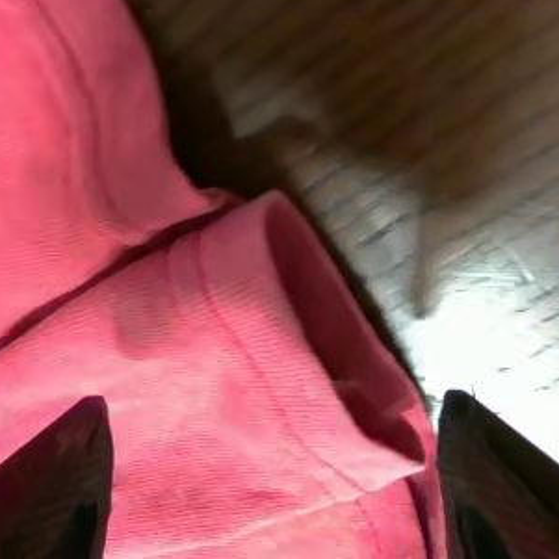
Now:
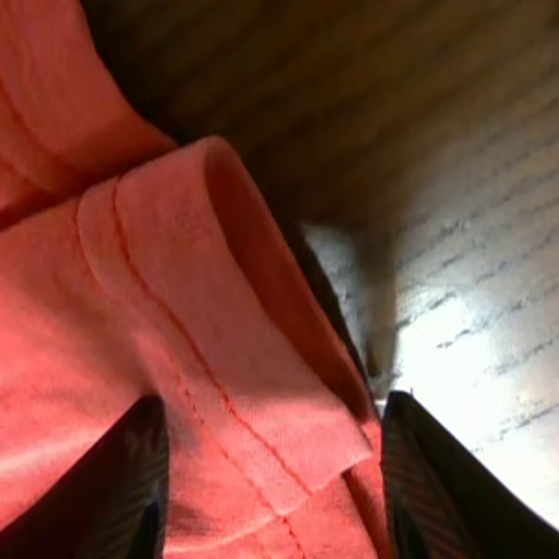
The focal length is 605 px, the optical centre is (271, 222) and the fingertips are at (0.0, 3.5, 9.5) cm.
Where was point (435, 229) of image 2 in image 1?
[536, 290]
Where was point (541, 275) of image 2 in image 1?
out of view
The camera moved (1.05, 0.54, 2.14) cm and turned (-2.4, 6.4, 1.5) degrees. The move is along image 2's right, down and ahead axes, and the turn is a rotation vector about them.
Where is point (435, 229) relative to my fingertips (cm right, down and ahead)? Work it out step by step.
Match in image 1: (536, 290)
Lens distortion: small
With the camera's turn undone = (536, 290) rotated by (2.4, -6.4, -1.5) degrees = (459, 256)
Shift in y = 256 − 229 = 27 px
Pixels from centre = 256 − 222 = 34 px
Depth = (focal length × move down − pixels from centre × move ahead) / shift = (605 × 0.54 − 34 × 2.14) / 27 = (326.7 − 72.76) / 27 = 253.94 / 27 = 9.4 cm
Right of the camera = (x − centre x) × depth / focal length = (435 − 271) × 9.4 / 605 = 2.5 cm
Down from the camera = (y − centre y) × depth / focal length = (229 − 222) × 9.4 / 605 = 0.1 cm
From the fingertips = (right, down, depth) − fingertips = (2.5, 0.1, 9.4) − (0.0, 3.5, 9.5) = (2.5, -3.4, -0.1) cm
Is that point where the fingertips would close? no
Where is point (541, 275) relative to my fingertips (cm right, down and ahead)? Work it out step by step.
Match in image 1: out of view, so can't triangulate
Estimated depth ≈ 8.9 cm
Right of the camera = (x − centre x) × depth / focal length = (541 − 271) × 8.9 / 605 = 4.0 cm
Down from the camera = (y − centre y) × depth / focal length = (275 − 222) × 8.9 / 605 = 0.8 cm
From the fingertips = (right, down, depth) − fingertips = (4.0, 0.8, 8.9) − (0.0, 3.5, 9.5) = (4.0, -2.7, -0.6) cm
Is that point where the fingertips would close? no
